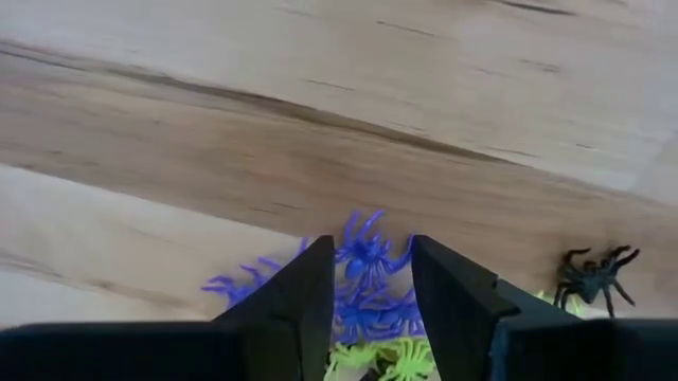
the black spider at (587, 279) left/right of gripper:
right
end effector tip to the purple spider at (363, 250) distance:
6mm
